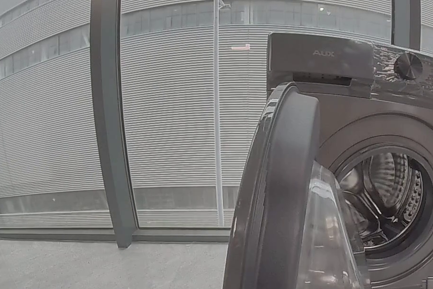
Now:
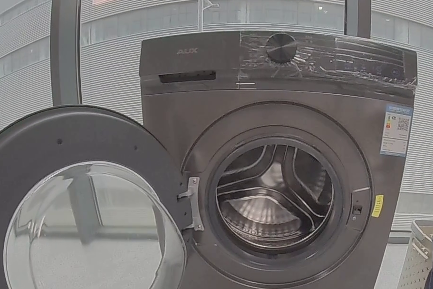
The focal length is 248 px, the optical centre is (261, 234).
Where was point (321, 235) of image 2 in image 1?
[411, 236]
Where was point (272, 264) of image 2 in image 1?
[372, 264]
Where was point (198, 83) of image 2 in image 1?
[332, 86]
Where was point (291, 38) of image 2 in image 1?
[416, 58]
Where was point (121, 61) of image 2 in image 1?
[168, 55]
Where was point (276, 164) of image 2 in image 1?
[356, 168]
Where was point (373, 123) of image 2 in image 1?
out of view
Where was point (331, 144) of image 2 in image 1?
out of view
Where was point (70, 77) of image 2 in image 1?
[110, 69]
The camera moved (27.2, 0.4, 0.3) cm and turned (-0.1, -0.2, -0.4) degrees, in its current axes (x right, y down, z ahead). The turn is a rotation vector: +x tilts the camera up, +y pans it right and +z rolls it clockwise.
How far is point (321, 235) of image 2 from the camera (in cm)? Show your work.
Match in image 1: (411, 236)
Lens distortion: too large to triangulate
Depth by eye ≈ 60.8 cm
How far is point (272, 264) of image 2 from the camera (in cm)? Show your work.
Match in image 1: (372, 264)
Lens distortion: too large to triangulate
Depth by eye ≈ 62.8 cm
